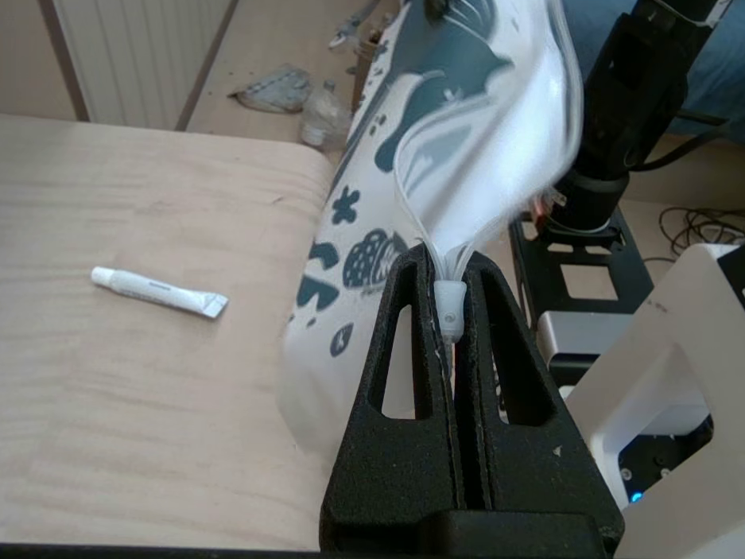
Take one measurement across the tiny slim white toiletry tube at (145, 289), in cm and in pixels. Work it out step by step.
True span ≈ 7.6 cm
Edges: (91, 275), (224, 309)
Span in pixels = √((224 − 91)² + (309 − 275)²) = 137 px
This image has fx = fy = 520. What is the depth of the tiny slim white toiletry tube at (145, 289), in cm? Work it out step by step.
Depth = focal length × true span ÷ span in pixels = 520 × 7.6 ÷ 137 = 28.8 cm
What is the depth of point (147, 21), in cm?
120.6
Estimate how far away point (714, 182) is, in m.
1.635
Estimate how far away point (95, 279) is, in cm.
28.5
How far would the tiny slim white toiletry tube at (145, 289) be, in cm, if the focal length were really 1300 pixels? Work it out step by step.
Depth = focal length × true span ÷ span in pixels = 1300 × 7.6 ÷ 137 = 72.1 cm
